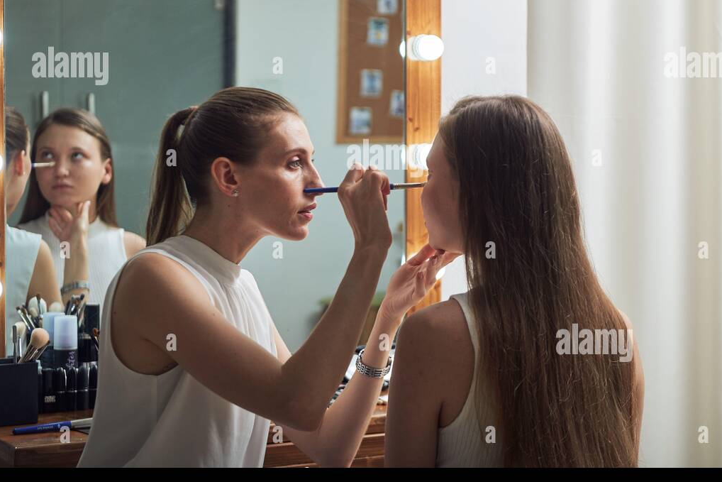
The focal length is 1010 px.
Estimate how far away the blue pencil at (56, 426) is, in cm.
163.4
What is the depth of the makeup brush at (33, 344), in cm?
169.7
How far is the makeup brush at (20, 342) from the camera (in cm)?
173.9
